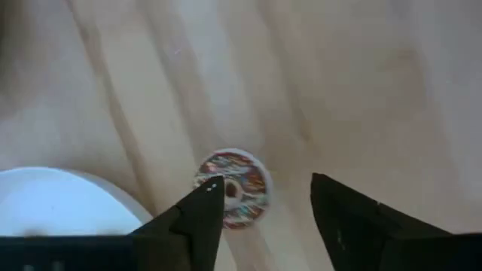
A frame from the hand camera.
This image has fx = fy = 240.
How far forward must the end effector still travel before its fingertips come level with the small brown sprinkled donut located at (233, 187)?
Approximately 2.8cm.
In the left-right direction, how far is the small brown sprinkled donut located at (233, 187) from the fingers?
1.6cm left, roughly.
